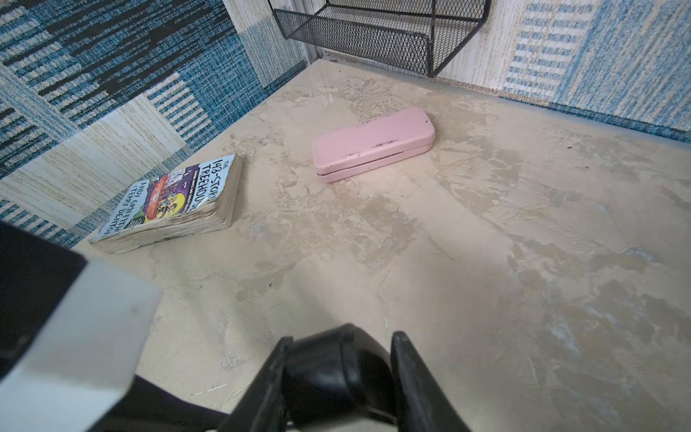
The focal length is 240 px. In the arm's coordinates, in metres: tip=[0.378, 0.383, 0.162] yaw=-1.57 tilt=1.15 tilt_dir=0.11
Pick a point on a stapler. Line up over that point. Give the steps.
Stapler: at (328, 370)
Going straight down, the gripper lands at: (338, 351)
Offset right in the image ≈ 0.002 m
Offset up in the image ≈ -0.009 m
Image right, in the arm's axes = (cos(yaw), sin(yaw)) = (cos(-1.57), sin(-1.57)) = (0.001, -1.000)
Image up, in the arm's axes = (-sin(yaw), cos(yaw)) = (1.000, 0.001)
Move = offset right × image right + offset up × image up = 0.002 × (0.001, -1.000) + (-0.009) × (1.000, 0.001) = (-0.009, -0.002) m
Target = tip + move = (0.378, 0.383) + (-0.009, -0.002) = (0.369, 0.381) m
Distance to move = √((-0.009)² + (-0.002)²) = 0.009 m
Lined up already (within 0.02 m)? 0.009 < 0.02, so yes
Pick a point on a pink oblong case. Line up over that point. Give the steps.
Pink oblong case: at (373, 144)
Going straight down, the gripper lands at: (338, 351)
Offset right in the image ≈ 0.023 m
Offset up in the image ≈ 0.243 m
Image right, in the arm's axes = (cos(yaw), sin(yaw)) = (cos(-1.57), sin(-1.57)) = (0.001, -1.000)
Image up, in the arm's axes = (-sin(yaw), cos(yaw)) = (1.000, 0.001)
Move = offset right × image right + offset up × image up = 0.023 × (0.001, -1.000) + 0.243 × (1.000, 0.001) = (0.243, -0.023) m
Target = tip + move = (0.378, 0.383) + (0.243, -0.023) = (0.621, 0.360) m
Distance to move = √(0.243² + (-0.023)²) = 0.244 m
Lined up already (within 0.02 m)? 0.244 ≥ 0.02, so no
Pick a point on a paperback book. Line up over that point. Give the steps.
Paperback book: at (172, 202)
Going straight down, the gripper lands at: (338, 351)
Offset right in the image ≈ -0.277 m
Offset up in the image ≈ 0.216 m
Image right, in the arm's axes = (cos(yaw), sin(yaw)) = (cos(-1.57), sin(-1.57)) = (0.001, -1.000)
Image up, in the arm's axes = (-sin(yaw), cos(yaw)) = (1.000, 0.001)
Move = offset right × image right + offset up × image up = -0.277 × (0.001, -1.000) + 0.216 × (1.000, 0.001) = (0.216, 0.277) m
Target = tip + move = (0.378, 0.383) + (0.216, 0.277) = (0.594, 0.660) m
Distance to move = √(0.216² + 0.277²) = 0.351 m
Lined up already (within 0.02 m)? 0.351 ≥ 0.02, so no
